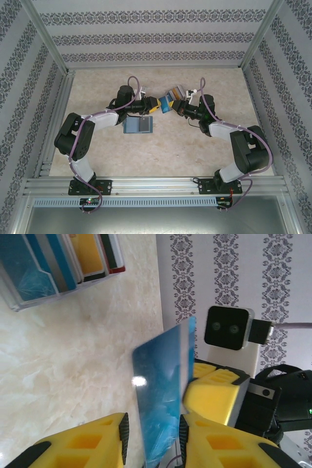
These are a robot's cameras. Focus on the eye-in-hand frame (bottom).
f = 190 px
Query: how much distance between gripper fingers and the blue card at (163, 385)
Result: Distance from the fingertips to the blue card at (163, 385): 20 mm.
